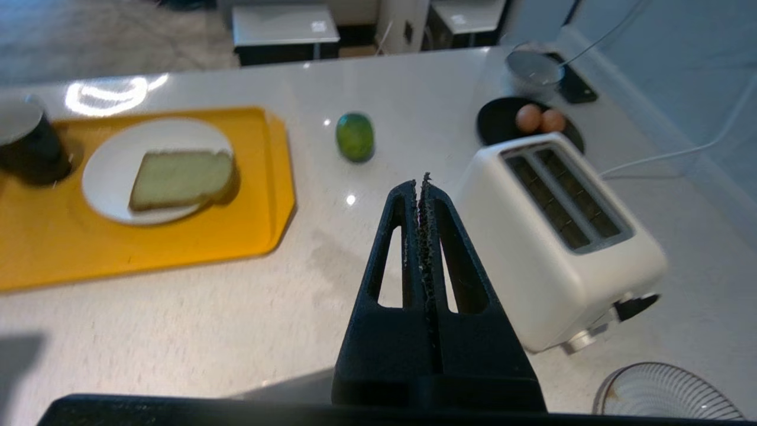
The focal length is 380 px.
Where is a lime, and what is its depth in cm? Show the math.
Pixel: (355, 136)
Opposite edges: (354, 112), (354, 163)
Size in pixels = 163 − 112 = 51 px
True size ≈ 8.0 cm
Depth = focal length × true size ÷ size in pixels = 380 × 8.0 ÷ 51 = 59.6 cm
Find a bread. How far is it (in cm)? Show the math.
Pixel: (181, 180)
Opposite edges: (134, 182), (237, 177)
Size in pixels = √((237 − 134)² + (182 − 177)²) = 103 px
True size ≈ 13.9 cm
Depth = focal length × true size ÷ size in pixels = 380 × 13.9 ÷ 103 = 51.3 cm
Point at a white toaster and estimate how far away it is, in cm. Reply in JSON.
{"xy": [562, 236], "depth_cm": 38.7}
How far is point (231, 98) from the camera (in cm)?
68.9
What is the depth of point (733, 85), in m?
0.621
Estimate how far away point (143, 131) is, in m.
0.595
